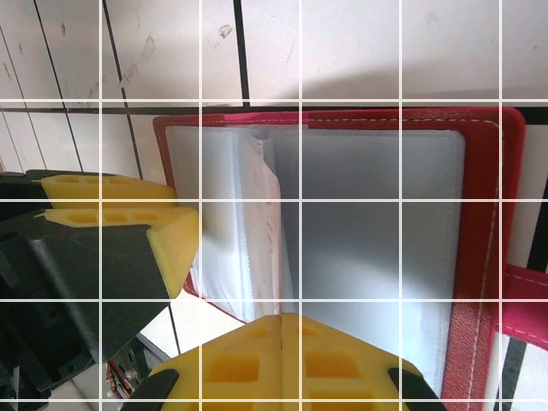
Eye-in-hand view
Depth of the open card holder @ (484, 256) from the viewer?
8.7 cm.
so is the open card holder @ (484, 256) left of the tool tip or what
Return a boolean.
False
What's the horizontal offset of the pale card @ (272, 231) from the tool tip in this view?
0.3 cm to the left.
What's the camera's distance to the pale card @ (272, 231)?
13.1 cm.
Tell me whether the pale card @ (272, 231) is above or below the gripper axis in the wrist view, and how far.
0.6 cm up.
